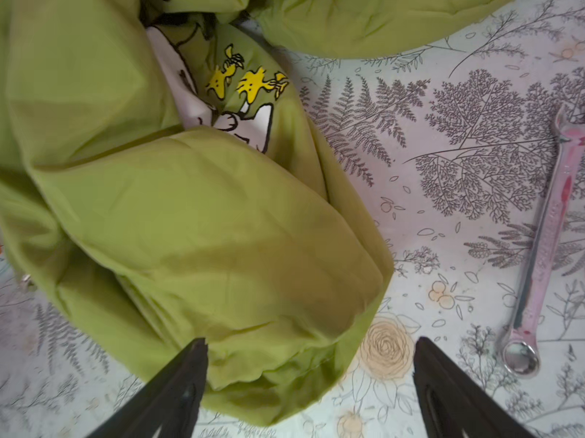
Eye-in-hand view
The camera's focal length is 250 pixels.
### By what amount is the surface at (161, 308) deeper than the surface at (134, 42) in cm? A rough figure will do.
3 cm.

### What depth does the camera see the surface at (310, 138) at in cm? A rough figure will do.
18 cm.

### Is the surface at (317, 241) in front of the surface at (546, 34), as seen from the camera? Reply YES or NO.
YES.

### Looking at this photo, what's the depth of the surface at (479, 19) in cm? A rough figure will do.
17 cm.

